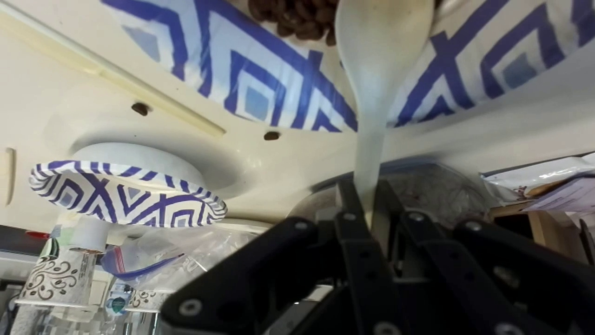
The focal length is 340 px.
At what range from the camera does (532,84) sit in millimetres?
178

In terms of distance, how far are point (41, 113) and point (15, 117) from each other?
0.95 inches

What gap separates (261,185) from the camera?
0.335 m

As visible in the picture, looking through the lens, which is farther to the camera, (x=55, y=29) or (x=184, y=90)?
(x=184, y=90)

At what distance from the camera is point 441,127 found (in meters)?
0.221

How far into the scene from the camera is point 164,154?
26.3 cm

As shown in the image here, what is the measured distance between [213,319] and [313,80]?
112mm

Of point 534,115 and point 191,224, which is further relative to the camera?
point 191,224

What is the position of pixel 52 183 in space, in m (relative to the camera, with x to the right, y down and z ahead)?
(-0.197, 0.011, 0.271)

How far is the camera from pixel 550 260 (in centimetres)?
10.1

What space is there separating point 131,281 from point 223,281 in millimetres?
418

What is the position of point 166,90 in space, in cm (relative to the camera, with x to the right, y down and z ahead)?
(-7.9, -4.6, 20.0)

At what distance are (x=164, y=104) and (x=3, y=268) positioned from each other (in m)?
1.579

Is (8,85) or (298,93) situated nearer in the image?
(298,93)

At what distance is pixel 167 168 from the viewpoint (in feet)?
0.817

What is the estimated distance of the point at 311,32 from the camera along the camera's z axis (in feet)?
0.469

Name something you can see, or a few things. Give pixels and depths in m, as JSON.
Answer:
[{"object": "white plastic spoon", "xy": [384, 56], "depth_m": 0.133}]

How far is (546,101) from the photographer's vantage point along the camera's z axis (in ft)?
0.624
